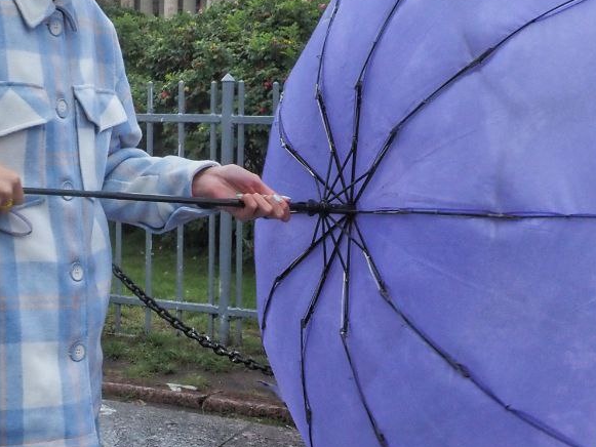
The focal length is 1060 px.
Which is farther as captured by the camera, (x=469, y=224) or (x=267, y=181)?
(x=267, y=181)

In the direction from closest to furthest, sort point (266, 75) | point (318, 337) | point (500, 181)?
point (500, 181) < point (318, 337) < point (266, 75)

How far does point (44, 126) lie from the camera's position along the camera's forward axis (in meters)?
1.85

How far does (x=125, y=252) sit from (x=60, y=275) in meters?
6.91

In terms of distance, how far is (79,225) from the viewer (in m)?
1.90

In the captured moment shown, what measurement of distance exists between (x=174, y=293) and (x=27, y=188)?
553cm

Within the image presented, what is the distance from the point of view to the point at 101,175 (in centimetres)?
205

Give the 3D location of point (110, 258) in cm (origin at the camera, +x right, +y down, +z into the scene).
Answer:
(-36, 7, 206)

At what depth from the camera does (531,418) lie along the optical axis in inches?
69.4

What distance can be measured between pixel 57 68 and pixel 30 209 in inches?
10.5

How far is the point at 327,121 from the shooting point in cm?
201

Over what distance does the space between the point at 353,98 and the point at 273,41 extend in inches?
221

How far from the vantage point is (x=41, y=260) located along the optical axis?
5.93 ft

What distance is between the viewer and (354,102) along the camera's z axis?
6.41 feet

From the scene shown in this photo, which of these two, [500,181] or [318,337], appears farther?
[318,337]

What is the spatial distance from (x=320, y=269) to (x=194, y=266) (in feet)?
20.8

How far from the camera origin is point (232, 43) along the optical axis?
7932 mm

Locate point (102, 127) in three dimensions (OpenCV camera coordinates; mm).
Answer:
(-367, -180, 1996)

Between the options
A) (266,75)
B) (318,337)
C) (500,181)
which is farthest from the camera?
(266,75)

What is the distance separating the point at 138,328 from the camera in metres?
6.19

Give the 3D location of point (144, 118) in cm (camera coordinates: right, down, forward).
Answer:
(-84, -57, 580)

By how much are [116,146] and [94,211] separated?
0.31m

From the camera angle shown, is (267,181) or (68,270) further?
(267,181)
